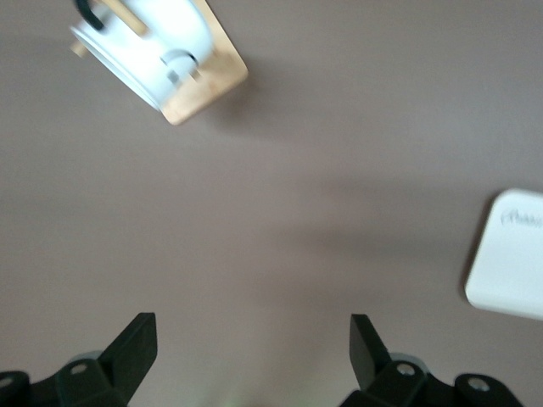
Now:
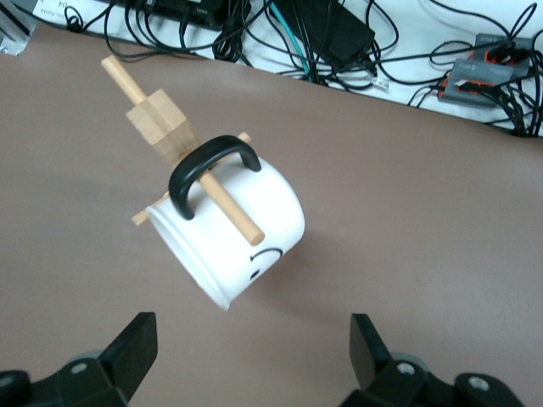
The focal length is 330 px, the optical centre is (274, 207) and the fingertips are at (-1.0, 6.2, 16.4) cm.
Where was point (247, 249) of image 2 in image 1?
[143, 46]
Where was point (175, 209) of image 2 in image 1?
[89, 25]
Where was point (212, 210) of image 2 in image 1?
[117, 21]
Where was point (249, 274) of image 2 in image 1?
[165, 75]
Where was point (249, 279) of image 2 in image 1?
[171, 82]
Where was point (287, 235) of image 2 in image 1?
[192, 39]
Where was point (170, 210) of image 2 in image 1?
[88, 28]
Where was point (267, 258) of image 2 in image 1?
[181, 63]
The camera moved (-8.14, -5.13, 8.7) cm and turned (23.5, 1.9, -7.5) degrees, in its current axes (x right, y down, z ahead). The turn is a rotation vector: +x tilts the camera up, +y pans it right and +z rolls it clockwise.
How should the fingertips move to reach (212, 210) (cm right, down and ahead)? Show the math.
Same point in image 1: (117, 21)
Lens distortion: small
With the camera's turn undone = (117, 21) rotated by (-23.5, -1.9, 7.5) degrees = (140, 155)
Disparity in x = 140 - 212 = -72 px
Pixels from centre = 140 - 274 = -134 px
Depth = (focal length * move right - pixels from centre * move ahead) / disparity = (330 * (-8.14) - (-134) * 8.7) / (-72) = (-2686.2 - (-1165.8)) / (-72) = -1520.4 / (-72) = 21.1 cm
Right of the camera = (x - centre x) * depth / focal length = (212 - 274) * 21.1 / 330 = -4.0 cm
Down from the camera = (y - centre y) * depth / focal length = (210 - 207) * 21.1 / 330 = 0.2 cm
From the fingertips = (right, down, depth) - fingertips = (-4.0, 0.2, 21.1) - (-1.0, 6.2, 16.4) = (-3.0, -6.0, 4.7) cm
If I closed now, would that point be between the fingertips? no
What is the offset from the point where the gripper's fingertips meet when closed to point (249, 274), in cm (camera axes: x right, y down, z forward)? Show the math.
Same point in image 1: (165, 75)
Lens distortion: small
With the camera's turn undone = (165, 75) rotated by (-23.5, -1.9, 7.5) degrees = (170, 203)
Disparity in x = 170 - 249 = -79 px
Pixels from centre = 170 - 274 = -104 px
Depth = (focal length * move right - pixels from centre * move ahead) / disparity = (330 * (-8.14) - (-104) * 8.7) / (-79) = (-2686.2 - (-904.8)) / (-79) = -1781.4 / (-79) = 22.5 cm
Right of the camera = (x - centre x) * depth / focal length = (249 - 274) * 22.5 / 330 = -1.7 cm
Down from the camera = (y - centre y) * depth / focal length = (274 - 207) * 22.5 / 330 = 4.6 cm
From the fingertips = (right, down, depth) - fingertips = (-1.7, 4.6, 22.5) - (-1.0, 6.2, 16.4) = (-0.7, -1.6, 6.1) cm
If I closed now, would that point be between the fingertips? no
